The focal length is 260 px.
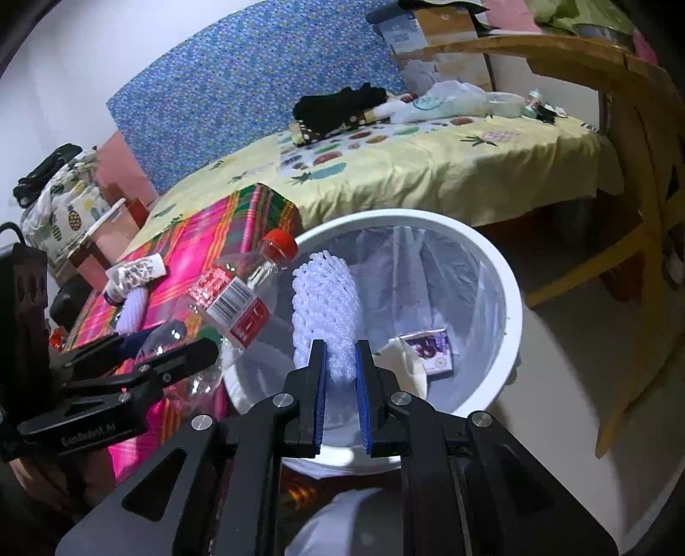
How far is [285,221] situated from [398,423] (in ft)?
1.536

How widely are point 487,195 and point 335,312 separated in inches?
22.06

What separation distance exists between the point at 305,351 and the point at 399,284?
0.193m

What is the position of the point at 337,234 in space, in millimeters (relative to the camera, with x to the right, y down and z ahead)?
(1, -54, 280)

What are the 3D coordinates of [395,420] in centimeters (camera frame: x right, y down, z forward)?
(1.8, 4.2, 7.3)

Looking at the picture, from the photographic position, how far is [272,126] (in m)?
1.215

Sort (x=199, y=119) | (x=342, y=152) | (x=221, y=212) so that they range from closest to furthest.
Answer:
(x=221, y=212)
(x=342, y=152)
(x=199, y=119)

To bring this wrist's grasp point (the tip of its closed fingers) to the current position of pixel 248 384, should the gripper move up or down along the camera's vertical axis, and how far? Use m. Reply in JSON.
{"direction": "down", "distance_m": 0.040}

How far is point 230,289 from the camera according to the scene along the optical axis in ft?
0.507

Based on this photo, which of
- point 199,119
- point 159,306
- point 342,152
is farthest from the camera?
point 199,119

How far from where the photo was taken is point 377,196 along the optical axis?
537mm

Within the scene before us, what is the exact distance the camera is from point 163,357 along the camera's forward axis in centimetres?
11.2

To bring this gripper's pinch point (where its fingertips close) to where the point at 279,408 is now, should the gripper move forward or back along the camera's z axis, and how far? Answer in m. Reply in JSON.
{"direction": "back", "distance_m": 0.057}

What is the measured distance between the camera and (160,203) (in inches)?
46.27

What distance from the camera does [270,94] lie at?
3.562 feet

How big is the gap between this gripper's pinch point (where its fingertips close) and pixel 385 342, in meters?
0.208

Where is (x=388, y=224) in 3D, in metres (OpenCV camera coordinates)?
(0.054, -0.062, 0.265)

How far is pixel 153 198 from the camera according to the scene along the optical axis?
1.335 metres

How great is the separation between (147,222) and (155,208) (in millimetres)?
165

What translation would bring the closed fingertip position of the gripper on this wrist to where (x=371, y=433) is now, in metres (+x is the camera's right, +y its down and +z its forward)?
(0.009, 0.007, -0.062)

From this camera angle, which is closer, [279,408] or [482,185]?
[279,408]

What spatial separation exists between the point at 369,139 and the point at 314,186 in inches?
12.94

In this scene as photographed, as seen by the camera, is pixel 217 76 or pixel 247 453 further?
pixel 217 76

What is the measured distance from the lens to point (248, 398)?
16.3 cm

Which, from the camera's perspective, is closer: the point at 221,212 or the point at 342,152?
the point at 221,212

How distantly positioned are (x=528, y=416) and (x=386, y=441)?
2.066 ft

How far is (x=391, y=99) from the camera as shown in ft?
2.999
